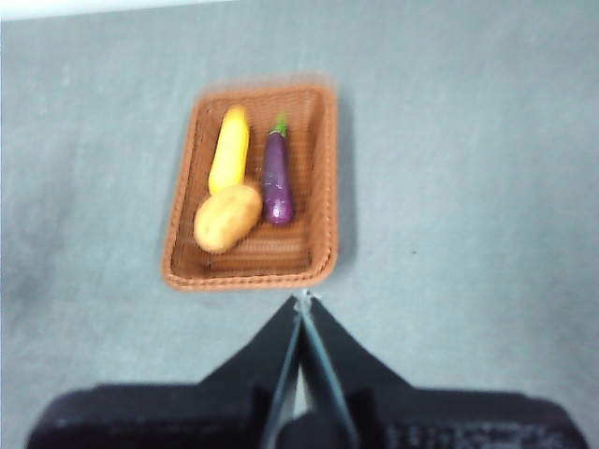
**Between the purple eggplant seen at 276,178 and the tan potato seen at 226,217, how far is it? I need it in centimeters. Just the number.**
7.9

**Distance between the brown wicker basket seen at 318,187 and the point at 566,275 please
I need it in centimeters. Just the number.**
29.0

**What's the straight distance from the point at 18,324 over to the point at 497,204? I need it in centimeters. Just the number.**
60.1

